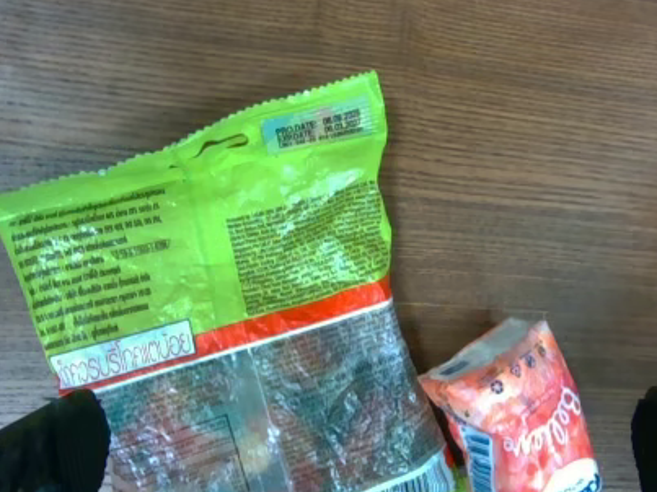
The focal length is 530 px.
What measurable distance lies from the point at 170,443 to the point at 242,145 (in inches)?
4.09

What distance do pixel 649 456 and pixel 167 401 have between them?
5.81 inches

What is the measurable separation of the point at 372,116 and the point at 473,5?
3.78 inches

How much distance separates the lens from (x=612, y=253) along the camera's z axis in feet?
0.756

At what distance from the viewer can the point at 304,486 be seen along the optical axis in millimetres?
192

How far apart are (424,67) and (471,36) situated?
2.6cm

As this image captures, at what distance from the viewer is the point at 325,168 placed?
0.192m

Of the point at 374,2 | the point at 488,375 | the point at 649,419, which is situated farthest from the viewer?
the point at 374,2

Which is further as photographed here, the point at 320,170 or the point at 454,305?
the point at 454,305

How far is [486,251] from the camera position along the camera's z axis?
0.225 m

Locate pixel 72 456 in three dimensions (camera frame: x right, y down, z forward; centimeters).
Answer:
(-4.1, 3.4, 9.0)

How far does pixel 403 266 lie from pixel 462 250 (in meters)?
0.027

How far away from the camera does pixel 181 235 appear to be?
19.4cm

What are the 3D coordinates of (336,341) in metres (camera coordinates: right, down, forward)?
(0.003, 0.034, 0.191)

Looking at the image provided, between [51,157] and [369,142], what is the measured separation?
0.406 ft

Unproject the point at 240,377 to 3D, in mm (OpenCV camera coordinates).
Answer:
(-30, 45, 187)

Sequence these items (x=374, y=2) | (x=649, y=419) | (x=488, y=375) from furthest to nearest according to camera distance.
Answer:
(x=374, y=2), (x=488, y=375), (x=649, y=419)

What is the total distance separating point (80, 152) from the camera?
0.210 meters

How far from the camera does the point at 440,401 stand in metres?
0.191

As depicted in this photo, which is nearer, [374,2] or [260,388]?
[260,388]

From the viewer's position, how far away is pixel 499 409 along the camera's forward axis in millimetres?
180

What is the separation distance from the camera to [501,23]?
0.728ft

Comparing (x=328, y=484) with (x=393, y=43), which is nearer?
(x=328, y=484)
